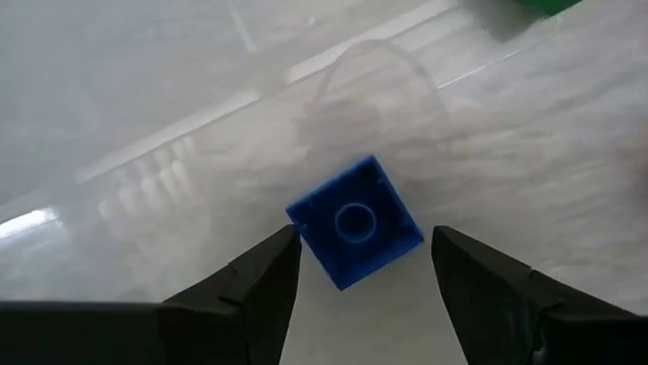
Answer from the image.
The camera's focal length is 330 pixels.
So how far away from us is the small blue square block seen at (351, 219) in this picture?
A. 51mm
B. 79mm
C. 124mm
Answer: C.
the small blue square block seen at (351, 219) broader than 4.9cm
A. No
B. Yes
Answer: A.
